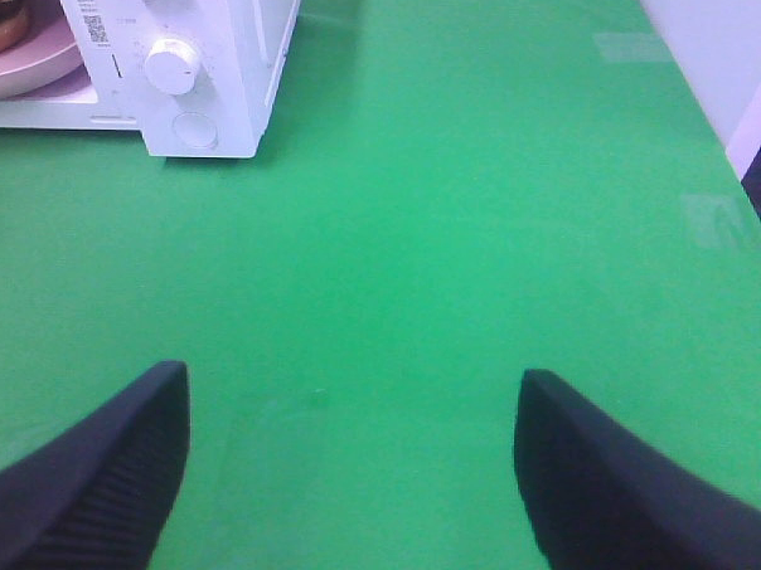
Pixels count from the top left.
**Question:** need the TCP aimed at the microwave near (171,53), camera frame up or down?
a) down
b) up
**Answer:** b) up

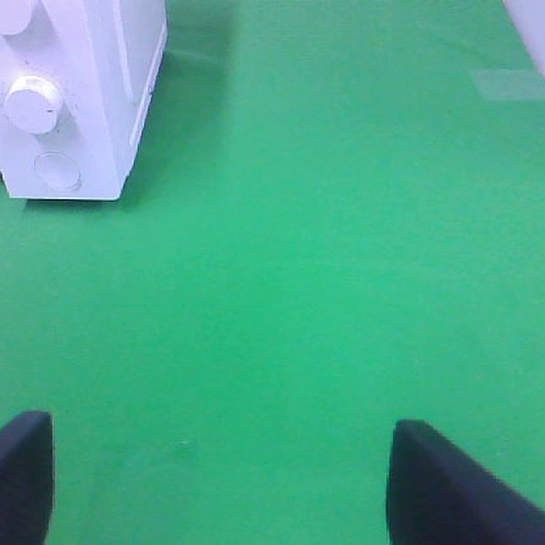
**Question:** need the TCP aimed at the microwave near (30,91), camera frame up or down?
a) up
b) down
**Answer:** a) up

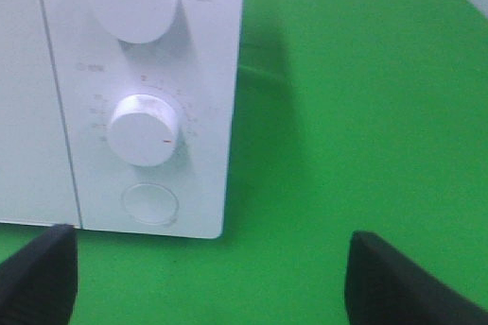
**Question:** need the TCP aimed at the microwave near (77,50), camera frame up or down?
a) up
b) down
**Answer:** a) up

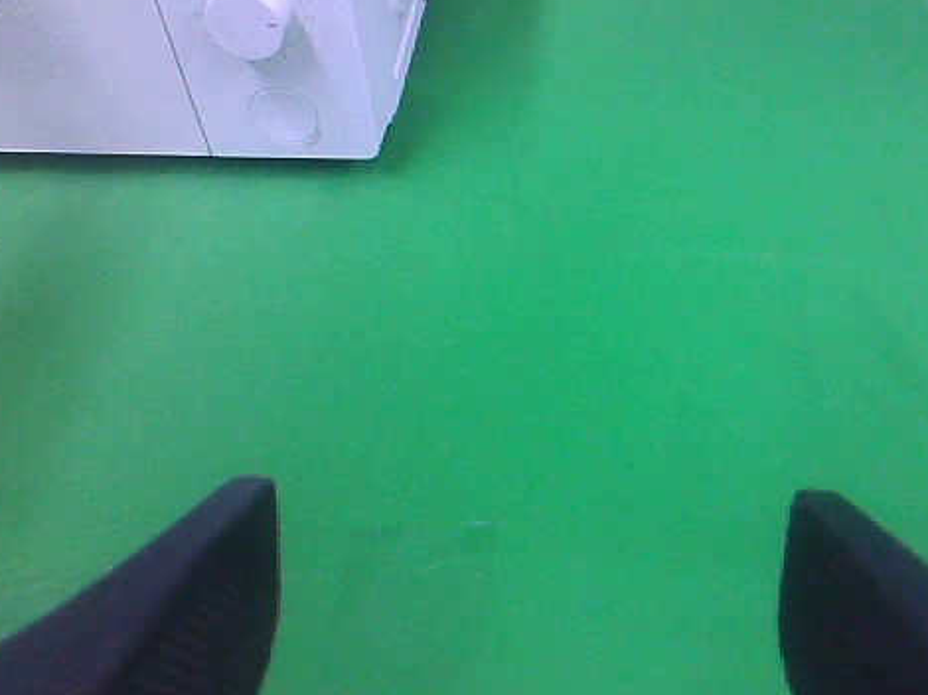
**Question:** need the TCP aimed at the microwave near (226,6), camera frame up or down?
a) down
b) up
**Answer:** b) up

